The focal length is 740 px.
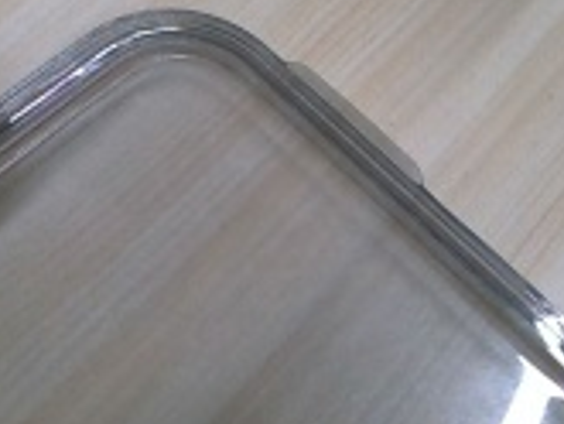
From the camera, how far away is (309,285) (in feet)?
0.55

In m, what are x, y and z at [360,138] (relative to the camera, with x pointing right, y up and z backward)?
(0.018, 0.017, -0.186)

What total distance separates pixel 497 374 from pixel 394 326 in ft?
0.08

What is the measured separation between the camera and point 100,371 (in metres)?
0.15

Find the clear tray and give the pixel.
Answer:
[213, 59]

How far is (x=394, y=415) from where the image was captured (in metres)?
0.16

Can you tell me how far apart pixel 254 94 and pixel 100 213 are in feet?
0.16

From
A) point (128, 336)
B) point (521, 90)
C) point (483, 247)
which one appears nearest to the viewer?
point (128, 336)

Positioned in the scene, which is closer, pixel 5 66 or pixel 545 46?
pixel 5 66

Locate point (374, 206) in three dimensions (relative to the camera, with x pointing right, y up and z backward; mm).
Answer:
(21, 1, -180)

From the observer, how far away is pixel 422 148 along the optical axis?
19.0cm

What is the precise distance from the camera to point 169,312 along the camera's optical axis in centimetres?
15.7

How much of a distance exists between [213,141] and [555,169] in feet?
0.28

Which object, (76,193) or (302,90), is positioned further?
(302,90)

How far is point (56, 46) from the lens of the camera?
6.97 inches

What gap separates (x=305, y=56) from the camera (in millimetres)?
193

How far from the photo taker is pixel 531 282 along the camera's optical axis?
182mm

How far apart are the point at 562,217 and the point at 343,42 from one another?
0.224ft
